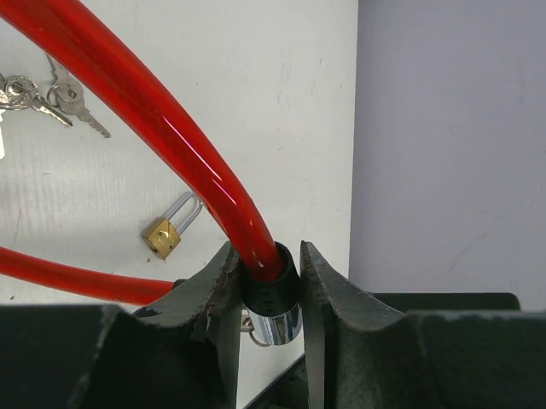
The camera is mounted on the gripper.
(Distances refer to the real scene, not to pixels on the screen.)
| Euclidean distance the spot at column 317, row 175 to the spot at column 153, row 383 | 21 in. |
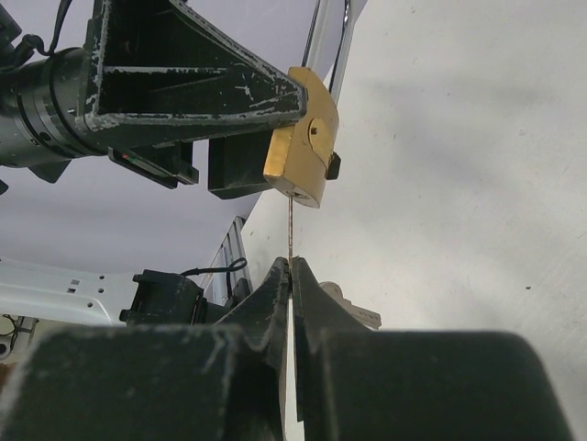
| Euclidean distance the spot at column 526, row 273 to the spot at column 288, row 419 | 7 in. |
